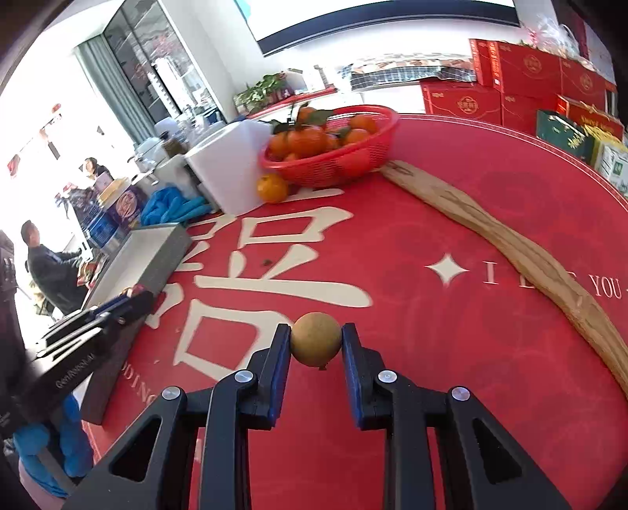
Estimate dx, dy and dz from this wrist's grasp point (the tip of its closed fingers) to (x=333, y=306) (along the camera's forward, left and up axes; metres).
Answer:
(0.030, -0.010, 0.011)

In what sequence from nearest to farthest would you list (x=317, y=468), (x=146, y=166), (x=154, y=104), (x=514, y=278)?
(x=317, y=468), (x=514, y=278), (x=146, y=166), (x=154, y=104)

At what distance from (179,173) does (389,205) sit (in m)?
0.295

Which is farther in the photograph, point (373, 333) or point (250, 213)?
point (250, 213)

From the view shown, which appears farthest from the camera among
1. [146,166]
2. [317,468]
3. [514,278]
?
[146,166]

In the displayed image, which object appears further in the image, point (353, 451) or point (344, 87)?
point (344, 87)

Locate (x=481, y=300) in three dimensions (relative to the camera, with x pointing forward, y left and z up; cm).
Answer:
(12.2, -10.0, -1.9)

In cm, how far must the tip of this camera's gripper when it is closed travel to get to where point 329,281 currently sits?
5.2

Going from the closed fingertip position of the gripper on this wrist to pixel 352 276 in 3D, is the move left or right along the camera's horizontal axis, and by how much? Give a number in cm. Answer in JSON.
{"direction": "right", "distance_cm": 2.4}

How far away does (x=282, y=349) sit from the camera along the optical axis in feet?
0.316

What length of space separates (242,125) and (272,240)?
0.141 metres

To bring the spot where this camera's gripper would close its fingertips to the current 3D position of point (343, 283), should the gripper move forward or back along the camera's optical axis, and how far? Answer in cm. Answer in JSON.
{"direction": "forward", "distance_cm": 3.9}

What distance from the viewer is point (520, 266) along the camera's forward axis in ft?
0.380

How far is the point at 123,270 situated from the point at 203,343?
1.025 ft

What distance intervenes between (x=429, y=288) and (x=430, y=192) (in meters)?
0.090

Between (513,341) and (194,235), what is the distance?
353mm

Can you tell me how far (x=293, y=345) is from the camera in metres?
0.109

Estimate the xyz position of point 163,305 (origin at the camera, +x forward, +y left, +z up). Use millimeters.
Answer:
(231, 172, -42)

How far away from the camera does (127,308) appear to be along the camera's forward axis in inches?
5.39

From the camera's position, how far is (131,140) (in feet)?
5.381

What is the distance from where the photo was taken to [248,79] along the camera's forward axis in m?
1.500

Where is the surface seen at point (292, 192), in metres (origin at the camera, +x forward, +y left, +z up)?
(0.270, 0.028, 0.089)

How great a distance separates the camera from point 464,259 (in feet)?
0.468

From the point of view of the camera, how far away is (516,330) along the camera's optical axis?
10.1cm

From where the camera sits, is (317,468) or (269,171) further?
(269,171)

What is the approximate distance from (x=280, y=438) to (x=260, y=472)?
2.8 cm

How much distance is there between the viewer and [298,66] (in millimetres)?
1336
